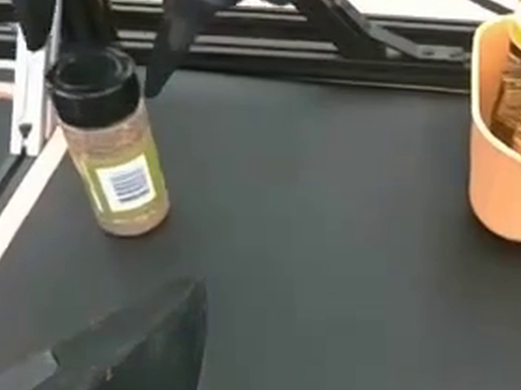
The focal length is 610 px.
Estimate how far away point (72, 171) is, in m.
0.40
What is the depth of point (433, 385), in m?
0.30
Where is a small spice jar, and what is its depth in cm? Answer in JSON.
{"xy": [94, 87], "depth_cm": 29.4}
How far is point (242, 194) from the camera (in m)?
0.39
